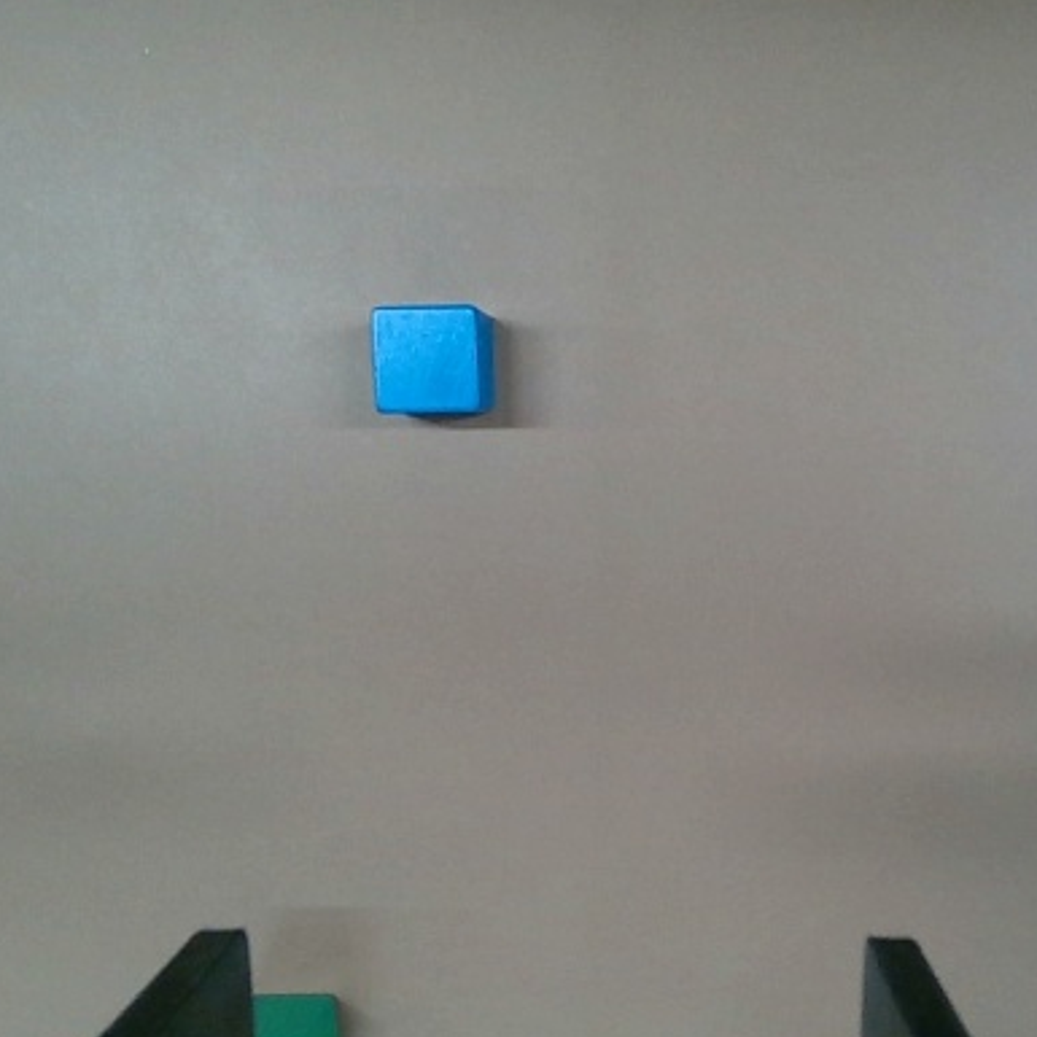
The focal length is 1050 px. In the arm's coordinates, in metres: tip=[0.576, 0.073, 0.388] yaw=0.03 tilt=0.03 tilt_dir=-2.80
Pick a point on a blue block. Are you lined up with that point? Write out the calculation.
Blue block: pixel (429, 348)
Spot straight below the gripper: (633, 602)
Offset right in the picture ≈ -0.092 m
Offset up in the picture ≈ 0.128 m
Picture right, in the arm's axes = (cos(yaw), sin(yaw)) = (cos(0.03), sin(0.03)) = (1.000, 0.030)
Picture up, in the arm's axes = (-sin(yaw), cos(yaw)) = (-0.030, 1.000)
Move = offset right × picture right + offset up × picture up = -0.092 × (1.000, 0.030) + 0.128 × (-0.030, 1.000) = (-0.096, 0.125) m
Goal = tip + move = (0.576, 0.073) + (-0.096, 0.125) = (0.480, 0.198) m
Length of the move = √((-0.096)² + 0.125²) = 0.158 m
Lined up (within 0.02 m)? 0.158 ≥ 0.02, so no
